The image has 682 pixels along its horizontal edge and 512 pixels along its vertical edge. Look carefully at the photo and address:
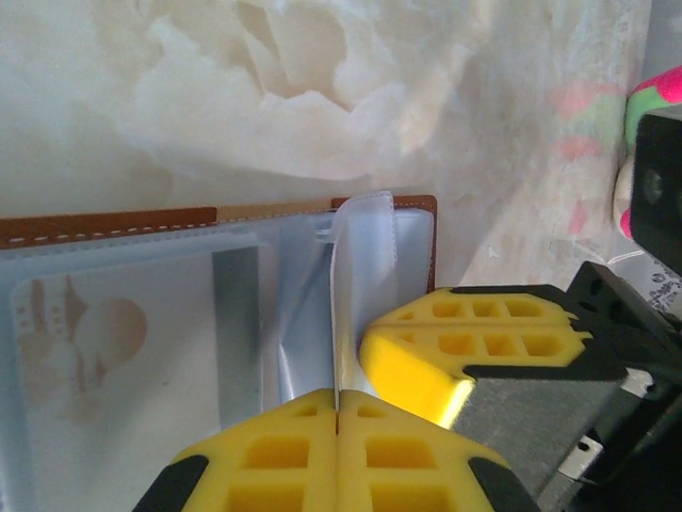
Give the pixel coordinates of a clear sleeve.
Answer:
(357, 257)

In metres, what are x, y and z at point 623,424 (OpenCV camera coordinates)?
(0.083, 0.047, 0.118)

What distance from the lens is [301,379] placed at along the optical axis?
4.68 inches

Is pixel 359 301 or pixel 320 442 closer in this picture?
pixel 320 442

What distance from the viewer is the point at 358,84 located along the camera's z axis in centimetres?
13.4

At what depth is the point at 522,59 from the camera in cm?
23.2

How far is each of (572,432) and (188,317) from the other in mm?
102

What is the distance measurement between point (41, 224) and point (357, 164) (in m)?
0.09

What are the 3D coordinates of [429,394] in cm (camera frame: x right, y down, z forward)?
(2.6, 3.7, 11.4)

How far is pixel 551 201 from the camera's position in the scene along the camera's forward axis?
12.01 inches

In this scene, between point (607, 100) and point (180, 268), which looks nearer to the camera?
point (180, 268)

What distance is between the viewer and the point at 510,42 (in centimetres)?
21.8

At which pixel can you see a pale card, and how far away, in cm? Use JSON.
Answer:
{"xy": [86, 332], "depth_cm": 8.1}

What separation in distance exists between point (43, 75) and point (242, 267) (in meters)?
0.06

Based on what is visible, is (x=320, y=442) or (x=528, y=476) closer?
(x=320, y=442)

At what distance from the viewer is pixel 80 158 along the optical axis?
0.08 m

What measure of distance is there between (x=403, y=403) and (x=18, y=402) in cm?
9.2

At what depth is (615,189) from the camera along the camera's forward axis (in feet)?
1.54

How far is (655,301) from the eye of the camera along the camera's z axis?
0.59 meters
